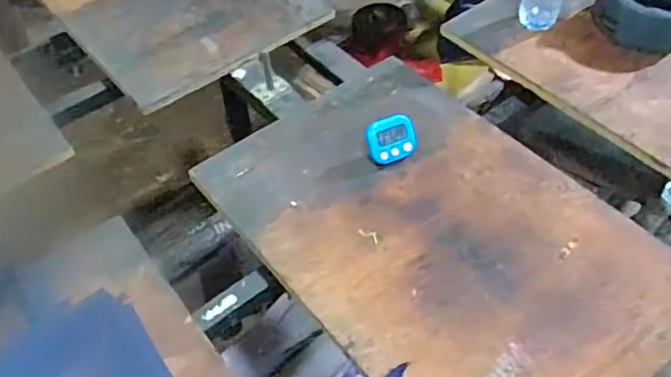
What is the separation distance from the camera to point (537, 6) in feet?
3.412

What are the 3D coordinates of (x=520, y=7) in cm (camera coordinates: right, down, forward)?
(32.8, -32.1, 106.7)

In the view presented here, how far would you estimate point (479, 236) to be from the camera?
775 mm

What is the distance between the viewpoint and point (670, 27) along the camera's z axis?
0.940 metres

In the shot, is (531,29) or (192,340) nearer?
(192,340)

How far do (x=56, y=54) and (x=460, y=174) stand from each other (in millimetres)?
995

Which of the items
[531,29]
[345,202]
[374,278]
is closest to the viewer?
[374,278]

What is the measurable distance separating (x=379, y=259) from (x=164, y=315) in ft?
0.891

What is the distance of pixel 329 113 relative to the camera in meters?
0.957

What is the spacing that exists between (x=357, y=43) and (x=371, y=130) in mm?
1205

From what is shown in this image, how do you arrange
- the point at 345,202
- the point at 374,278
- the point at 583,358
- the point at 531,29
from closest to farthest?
the point at 583,358
the point at 374,278
the point at 345,202
the point at 531,29

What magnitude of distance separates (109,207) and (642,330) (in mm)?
1970

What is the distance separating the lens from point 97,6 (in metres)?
1.200

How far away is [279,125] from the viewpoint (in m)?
0.954

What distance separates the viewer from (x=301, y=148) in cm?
91.0

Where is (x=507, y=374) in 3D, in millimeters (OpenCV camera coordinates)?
(192, 206, 678)

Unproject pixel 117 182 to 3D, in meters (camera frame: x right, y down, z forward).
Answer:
(-0.807, -0.026, 2.267)

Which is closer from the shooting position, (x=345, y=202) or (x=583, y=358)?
(x=583, y=358)

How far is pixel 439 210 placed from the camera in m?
0.814

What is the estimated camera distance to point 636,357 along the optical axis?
0.675 meters

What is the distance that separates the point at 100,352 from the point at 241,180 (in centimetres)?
30.3

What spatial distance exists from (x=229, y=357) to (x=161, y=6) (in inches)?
31.78

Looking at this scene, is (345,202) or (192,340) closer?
(192,340)
